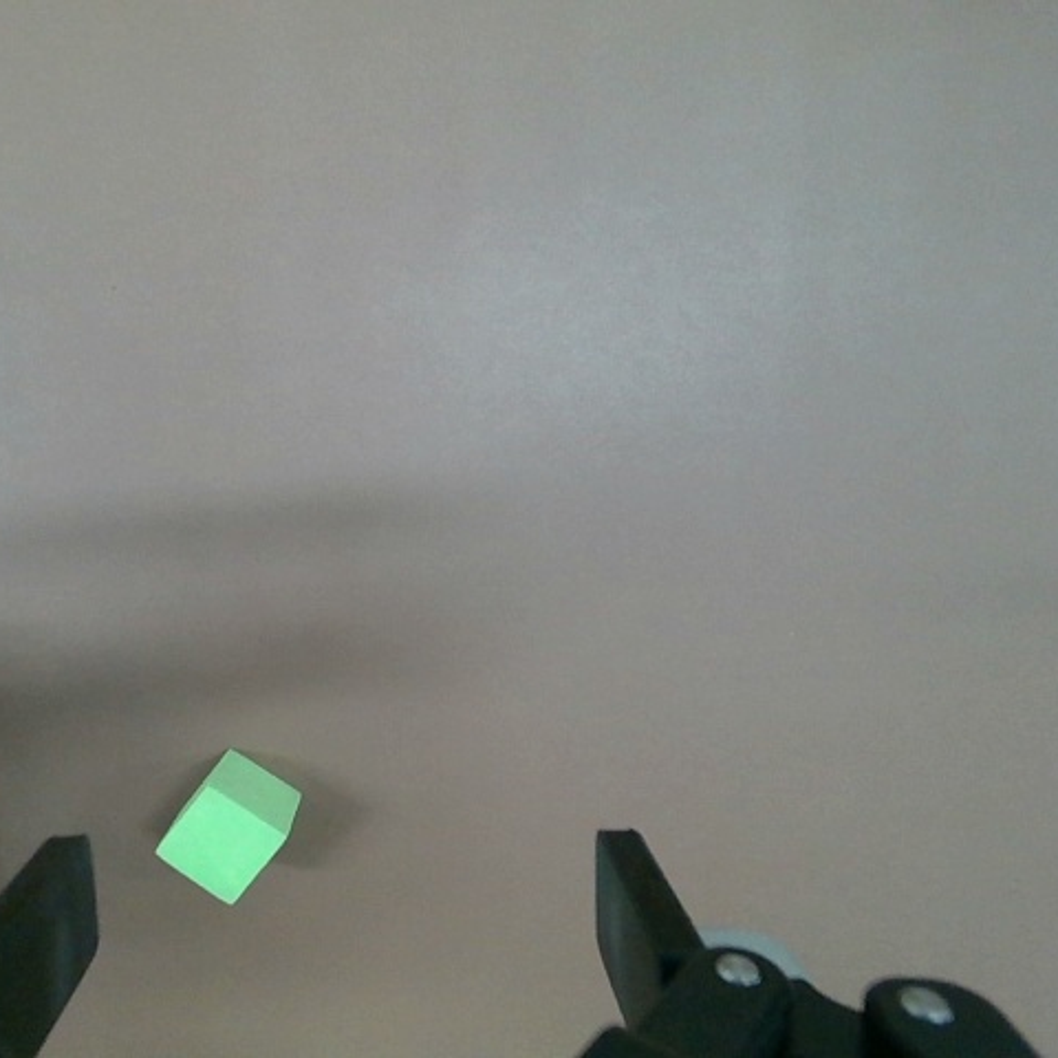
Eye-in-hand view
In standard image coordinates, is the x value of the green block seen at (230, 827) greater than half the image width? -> no
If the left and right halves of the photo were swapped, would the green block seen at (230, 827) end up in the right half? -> yes
